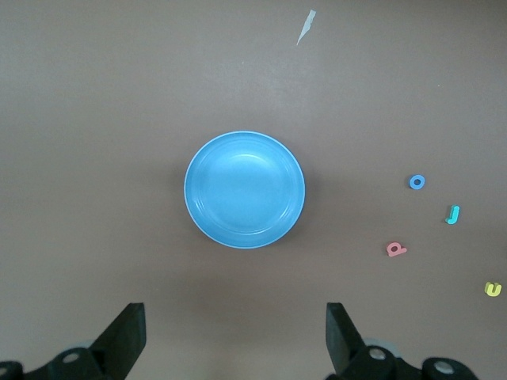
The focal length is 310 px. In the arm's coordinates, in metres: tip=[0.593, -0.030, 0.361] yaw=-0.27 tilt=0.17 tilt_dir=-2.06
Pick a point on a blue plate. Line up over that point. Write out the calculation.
Blue plate: pixel (243, 178)
Where the gripper would land: (257, 175)
Offset right in the image ≈ -0.024 m
Offset up in the image ≈ -0.004 m
Image right, in the arm's axes = (cos(yaw), sin(yaw)) = (cos(-0.27), sin(-0.27)) = (0.964, -0.267)
Image up, in the arm's axes = (-sin(yaw), cos(yaw)) = (0.267, 0.964)
Move = offset right * image right + offset up * image up = -0.024 * (0.964, -0.267) + (-0.004) * (0.267, 0.964) = (-0.024, 0.003) m
Target = tip + move = (0.593, -0.030) + (-0.024, 0.003) = (0.569, -0.027) m
Distance to move = sqrt((-0.024)^2 + 0.003^2) = 0.024 m
Lined up before moving (within 0.02 m)? 0.024 >= 0.02, so no
